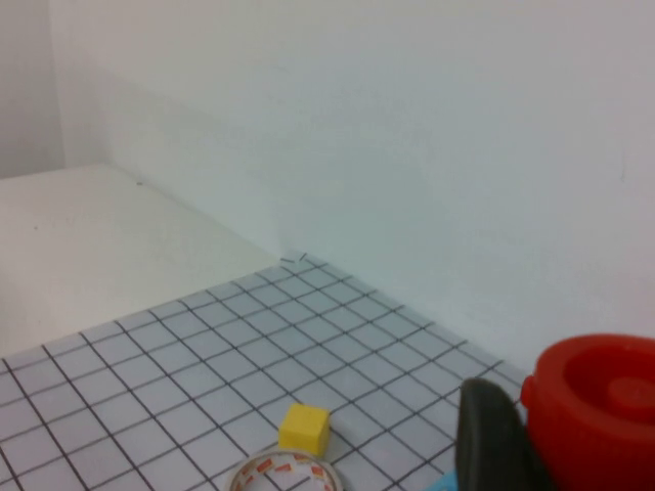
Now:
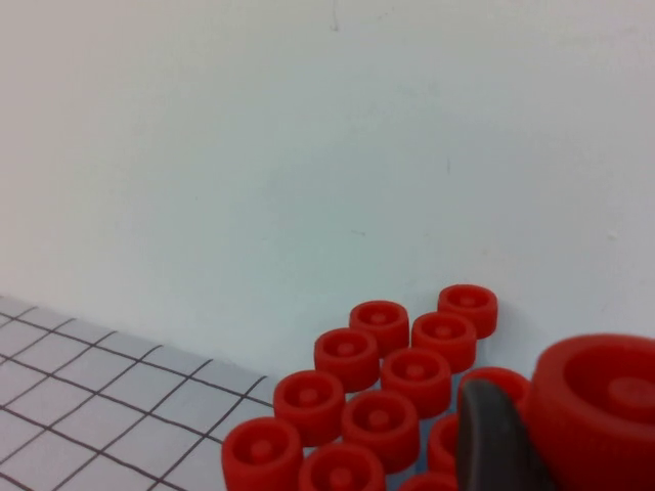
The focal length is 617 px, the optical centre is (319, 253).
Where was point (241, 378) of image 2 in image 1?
[487, 358]
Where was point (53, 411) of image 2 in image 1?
[372, 343]
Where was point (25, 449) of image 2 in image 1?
[360, 359]
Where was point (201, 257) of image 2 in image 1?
[488, 277]
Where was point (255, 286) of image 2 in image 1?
[520, 304]
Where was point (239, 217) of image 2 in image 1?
[524, 261]
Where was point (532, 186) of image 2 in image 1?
out of view
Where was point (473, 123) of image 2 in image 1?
out of view
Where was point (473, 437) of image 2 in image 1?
on the gripper
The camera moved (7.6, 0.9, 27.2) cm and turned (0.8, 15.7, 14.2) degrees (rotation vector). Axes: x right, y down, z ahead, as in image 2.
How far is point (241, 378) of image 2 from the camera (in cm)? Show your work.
Same point in image 1: (487, 358)
Lens distortion: small
With the camera's turn undone = (487, 358) rotated by (-0.8, -15.7, -14.2) degrees = (336, 340)
Disparity in x = 336 - 241 = 95 px
Pixels from centre = 336 - 319 = 17 px
Depth = (focal length * move right - pixels from centre * move ahead) / disparity = (617 * 7.6 - 17 * 27.2) / 95 = (4689.2 - 462.4) / 95 = 4226.8 / 95 = 44.5 cm
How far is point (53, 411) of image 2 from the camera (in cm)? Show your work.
Same point in image 1: (372, 343)
Lens distortion: small
With the camera's turn undone = (372, 343) rotated by (-0.8, -15.7, -14.2) degrees = (225, 358)
Disparity in x = 225 - 53 = 172 px
Pixels from centre = 225 - 319 = -94 px
Depth = (focal length * move right - pixels from centre * move ahead) / disparity = (617 * 7.6 - (-94) * 27.2) / 172 = (4689.2 - (-2556.8)) / 172 = 7246 / 172 = 42.1 cm
